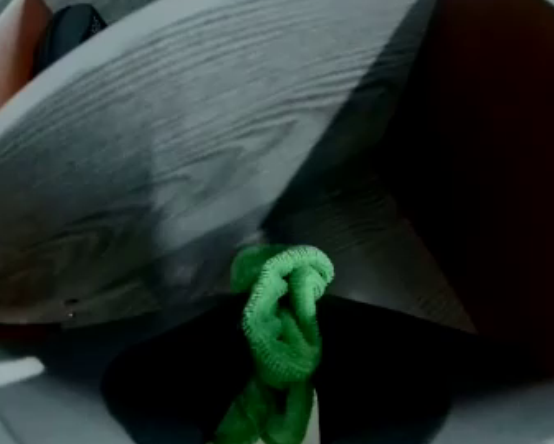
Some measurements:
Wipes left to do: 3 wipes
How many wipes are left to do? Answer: There are 3 wipes left to do.
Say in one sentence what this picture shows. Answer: A bunched-up green cloth is held between dark gripper fingers in front of grey wood-grain surfaces.
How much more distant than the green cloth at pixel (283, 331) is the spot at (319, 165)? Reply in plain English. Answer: Along the viewing axis, the spot at (319, 165) lies beyond the green cloth at pixel (283, 331) by 1.0 inches.
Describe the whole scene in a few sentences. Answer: Dark gripper fingers hold a crumpled green cloth near the bottom of the view. Behind it are grey surfaces with a wood-grain pattern, and a dark reddish-brown area fills the right side. Part of a dark shoe and some bare skin can be seen in the top left corner.
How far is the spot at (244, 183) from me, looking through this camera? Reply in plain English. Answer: The depth of the spot at (244, 183) is 3.9 inches.
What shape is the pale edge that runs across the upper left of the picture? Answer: A curved arc
